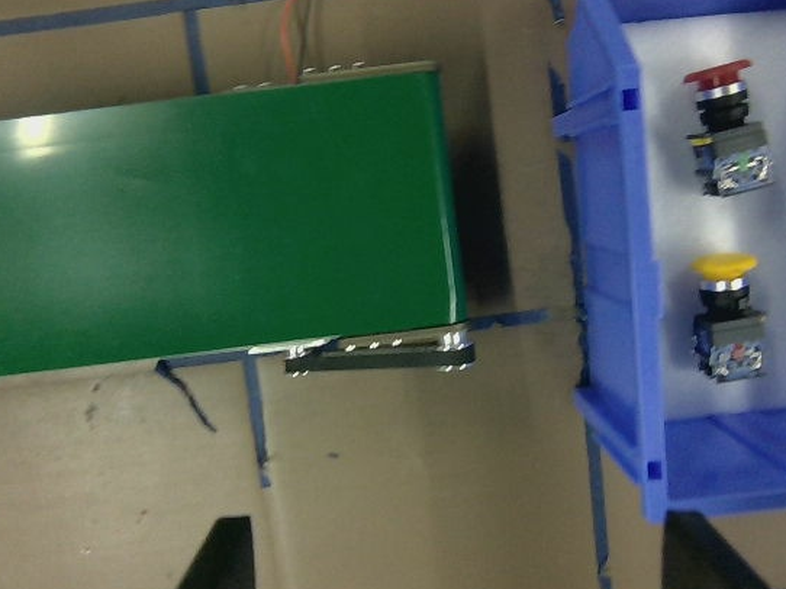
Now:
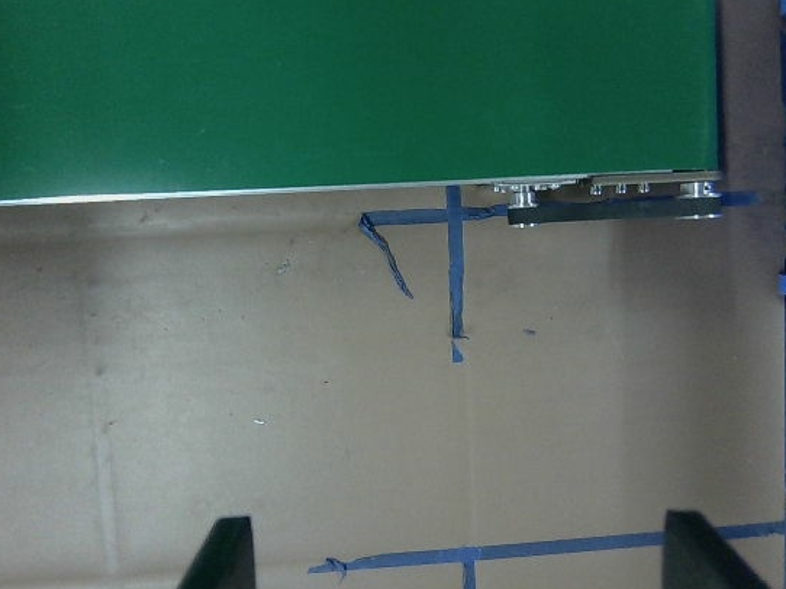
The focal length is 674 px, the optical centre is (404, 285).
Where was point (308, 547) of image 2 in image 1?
out of view
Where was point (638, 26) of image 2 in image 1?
[372, 193]
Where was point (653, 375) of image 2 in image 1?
[457, 487]
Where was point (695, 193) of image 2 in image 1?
[446, 346]
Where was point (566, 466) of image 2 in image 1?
[380, 575]
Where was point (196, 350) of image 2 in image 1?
[20, 491]
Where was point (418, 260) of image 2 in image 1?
[218, 396]
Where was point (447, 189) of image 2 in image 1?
hidden
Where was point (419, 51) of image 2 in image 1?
[159, 234]
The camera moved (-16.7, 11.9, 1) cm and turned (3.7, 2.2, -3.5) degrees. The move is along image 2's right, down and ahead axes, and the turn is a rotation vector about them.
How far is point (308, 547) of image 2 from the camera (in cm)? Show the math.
Match in image 1: out of view, so can't triangulate
Depth by eye ≈ 47.4 cm
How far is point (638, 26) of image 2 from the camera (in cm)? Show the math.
Match in image 1: (372, 193)
Lens distortion: small
Corrected for the turn = (372, 193) rotated by (-3.7, -2.2, 3.5) degrees = (351, 234)
Shift in x = 351 − 638 = -287 px
Pixels from centre = 351 − 404 = -53 px
Depth = (focal length × move right − pixels from centre × move ahead) ÷ shift = (674 × (-16.7) − (-53) × 1) ÷ (-287) = (-11255.8 − (-53)) ÷ (-287) = -11202.8 ÷ (-287) = 39.0 cm
